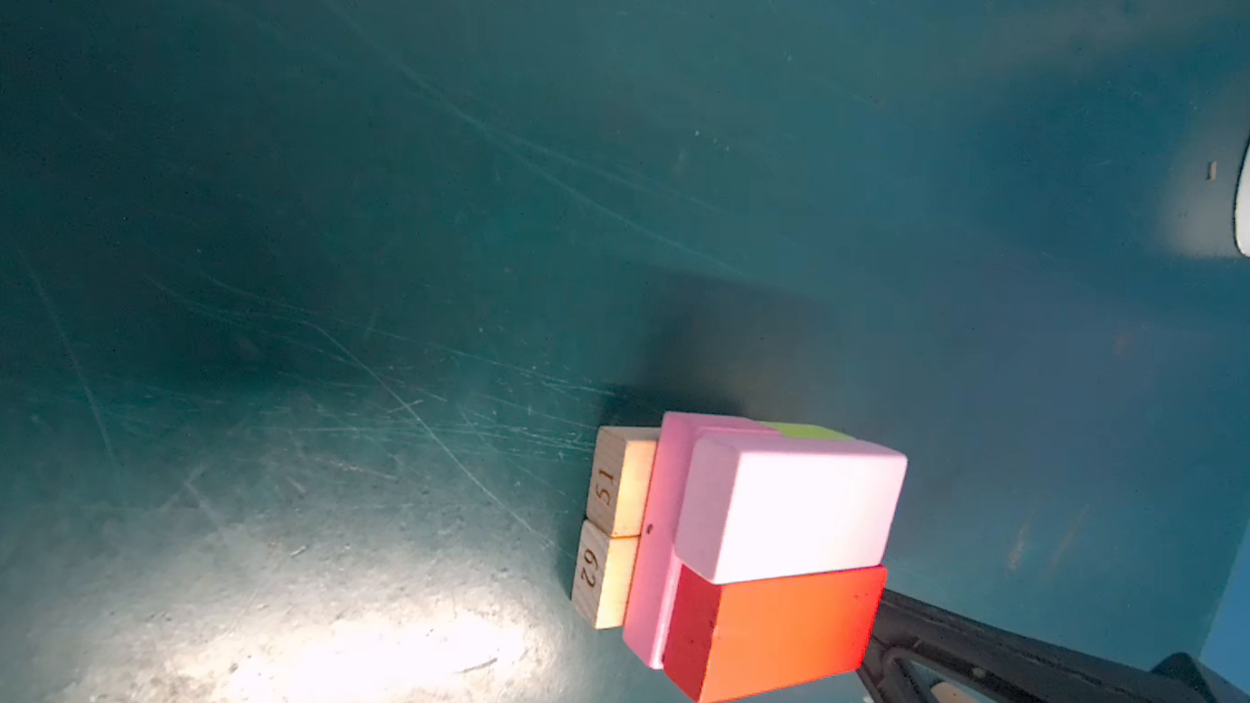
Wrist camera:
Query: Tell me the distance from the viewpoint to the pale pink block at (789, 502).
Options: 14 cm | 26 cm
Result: 14 cm
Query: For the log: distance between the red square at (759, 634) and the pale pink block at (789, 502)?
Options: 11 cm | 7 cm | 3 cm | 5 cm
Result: 3 cm
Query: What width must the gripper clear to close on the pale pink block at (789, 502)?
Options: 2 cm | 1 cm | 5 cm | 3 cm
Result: 3 cm
